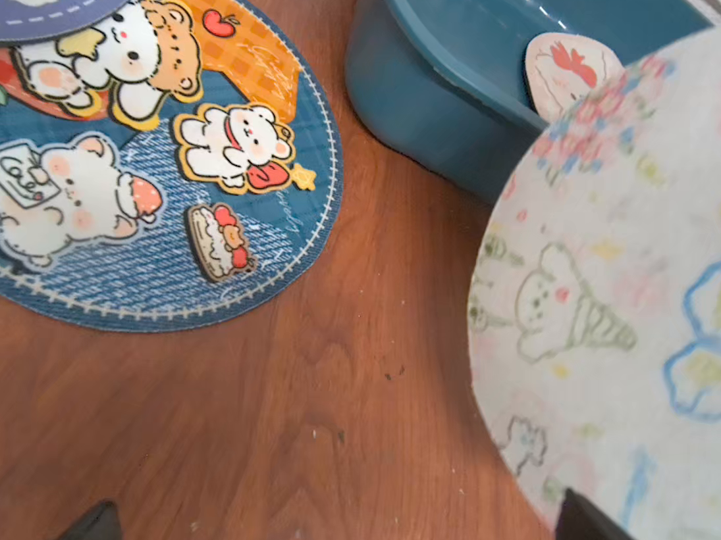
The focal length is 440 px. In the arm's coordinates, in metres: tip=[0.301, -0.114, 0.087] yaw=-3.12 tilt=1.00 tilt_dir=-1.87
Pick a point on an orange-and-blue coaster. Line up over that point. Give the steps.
Orange-and-blue coaster: pixel (113, 164)
Where the gripper would land: (250, 501)
Gap right in the image: about -0.067 m
Gap up in the image: about 0.111 m
Image right, in the arm's axes = (cos(yaw), sin(yaw)) = (cos(-3.12), sin(-3.12)) = (-1.000, -0.022)
Image up, in the arm's axes = (-sin(yaw), cos(yaw)) = (0.022, -1.000)
Move = gap right * image right + gap up * image up = -0.067 * (-1.000, -0.022) + 0.111 * (0.022, -1.000) = (0.069, -0.110) m
New position = tip + move = (0.301, -0.114) + (0.069, -0.110) = (0.370, -0.224) m
Distance to move = sqrt(0.069^2 + (-0.110)^2) = 0.130 m
Lined up before the move (within 0.02 m)? 0.130 >= 0.02, so no
